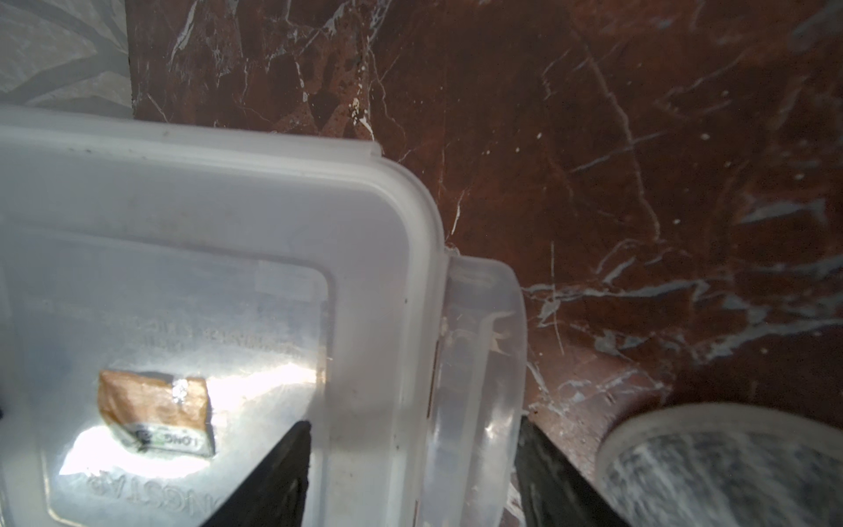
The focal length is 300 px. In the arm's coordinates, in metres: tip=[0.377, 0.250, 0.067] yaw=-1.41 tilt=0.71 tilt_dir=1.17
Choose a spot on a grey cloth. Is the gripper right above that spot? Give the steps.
Grey cloth: at (704, 465)
Where the gripper would land: (487, 365)
Offset right in the image: about 0.074 m
Offset up in the image: about -0.003 m
Image right, in the arm's axes = (cos(yaw), sin(yaw)) = (cos(-1.41), sin(-1.41)) = (0.160, -0.987)
Image up, in the arm's axes = (-sin(yaw), cos(yaw)) = (0.987, 0.160)
Move = offset right * image right + offset up * image up = 0.074 * (0.160, -0.987) + (-0.003) * (0.987, 0.160) = (0.009, -0.074) m
Goal = tip + move = (0.377, 0.250) + (0.009, -0.074) = (0.386, 0.176) m
Distance to move = sqrt(0.009^2 + (-0.074)^2) = 0.075 m
Lined up (within 0.02 m)? 0.075 >= 0.02, so no
